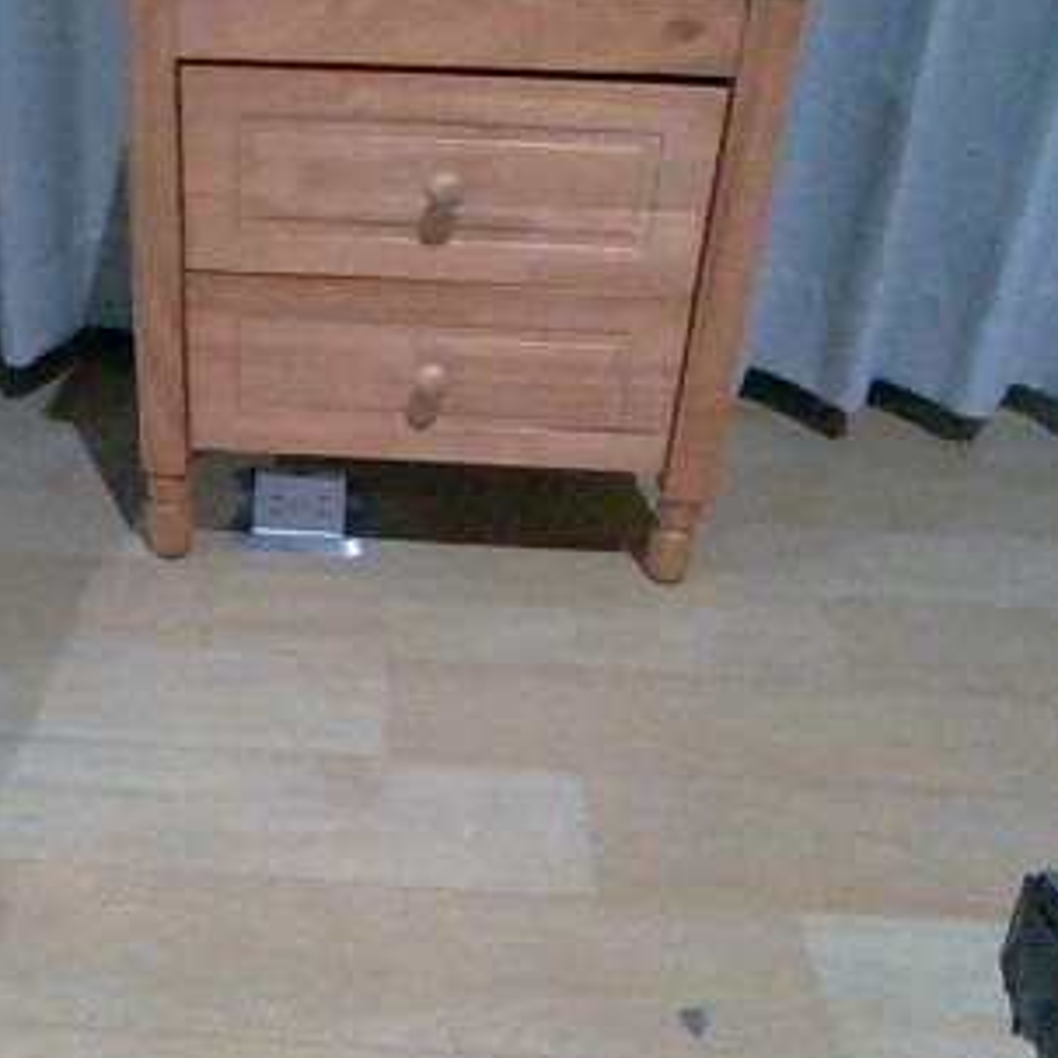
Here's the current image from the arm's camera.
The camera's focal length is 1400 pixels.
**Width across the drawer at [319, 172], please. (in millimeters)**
Best guess: 138 millimeters.

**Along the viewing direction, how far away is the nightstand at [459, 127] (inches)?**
It's 37.6 inches away.

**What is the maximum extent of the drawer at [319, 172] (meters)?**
My estimate is 0.364 meters.

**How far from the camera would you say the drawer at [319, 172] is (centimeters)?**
About 97.5 centimeters from the camera.

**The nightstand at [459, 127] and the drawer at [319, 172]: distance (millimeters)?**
The distance is about 101 millimeters.

